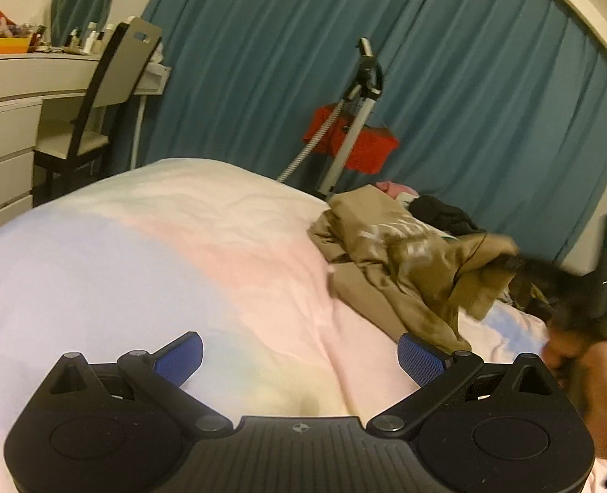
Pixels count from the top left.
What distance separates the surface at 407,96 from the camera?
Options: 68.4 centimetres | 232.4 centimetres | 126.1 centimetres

126.1 centimetres

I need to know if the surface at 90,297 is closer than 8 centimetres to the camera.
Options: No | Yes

No

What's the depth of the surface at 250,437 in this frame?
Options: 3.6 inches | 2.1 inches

2.1 inches

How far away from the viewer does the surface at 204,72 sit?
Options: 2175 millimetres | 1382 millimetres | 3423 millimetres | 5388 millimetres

1382 millimetres

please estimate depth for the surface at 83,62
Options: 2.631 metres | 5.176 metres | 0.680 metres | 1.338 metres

0.680 metres

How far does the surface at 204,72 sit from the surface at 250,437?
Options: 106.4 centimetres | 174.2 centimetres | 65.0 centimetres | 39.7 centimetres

174.2 centimetres

